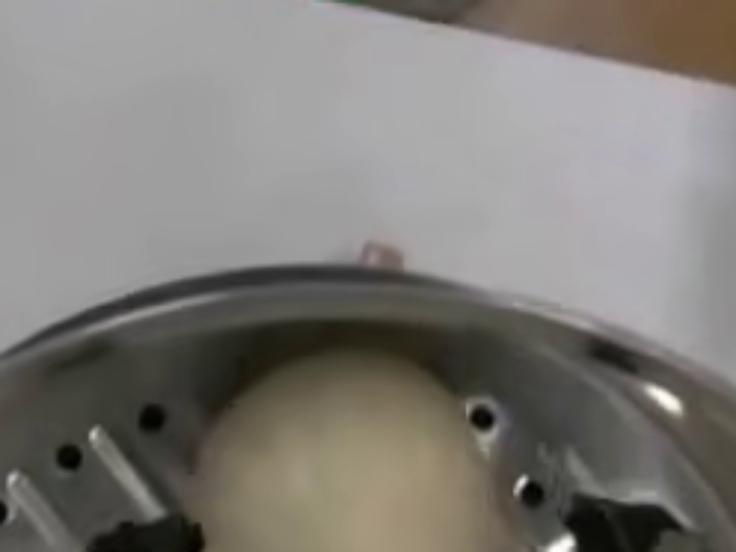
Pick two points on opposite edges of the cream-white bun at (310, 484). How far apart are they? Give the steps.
Physical size ≈ 7.7 cm
Endpoints: (187, 490), (492, 477)
Size in the image = √((492 − 187)² + (490 − 477)²) = 305 px
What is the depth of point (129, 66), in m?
0.39
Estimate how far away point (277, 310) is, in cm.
18.3
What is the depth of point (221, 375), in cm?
24.3
